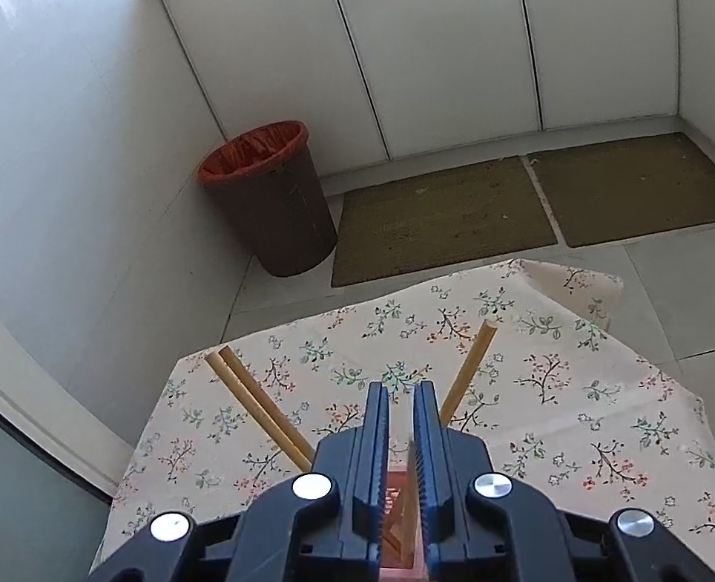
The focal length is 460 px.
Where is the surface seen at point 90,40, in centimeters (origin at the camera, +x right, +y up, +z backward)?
(-50.6, 45.3, -64.5)

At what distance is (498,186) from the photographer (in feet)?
3.477

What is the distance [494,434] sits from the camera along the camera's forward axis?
374 millimetres

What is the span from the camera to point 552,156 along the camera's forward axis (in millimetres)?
1079

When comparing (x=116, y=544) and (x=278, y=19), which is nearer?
(x=116, y=544)

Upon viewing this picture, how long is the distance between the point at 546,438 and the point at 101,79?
0.882m

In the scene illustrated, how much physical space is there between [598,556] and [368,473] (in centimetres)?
4.8

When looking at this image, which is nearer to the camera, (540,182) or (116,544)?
(116,544)

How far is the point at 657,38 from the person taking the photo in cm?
79.7

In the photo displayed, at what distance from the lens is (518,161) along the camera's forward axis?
3.642 ft

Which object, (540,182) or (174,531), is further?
(540,182)

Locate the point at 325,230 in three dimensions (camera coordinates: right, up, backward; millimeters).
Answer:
(-74, 141, -1063)

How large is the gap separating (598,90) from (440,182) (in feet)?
1.569

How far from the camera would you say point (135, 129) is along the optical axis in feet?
2.569

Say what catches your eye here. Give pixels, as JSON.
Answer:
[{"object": "holder", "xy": [398, 537]}]

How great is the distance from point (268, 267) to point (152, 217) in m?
0.335

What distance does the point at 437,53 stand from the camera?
92.4 centimetres

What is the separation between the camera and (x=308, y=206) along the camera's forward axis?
3.233 feet
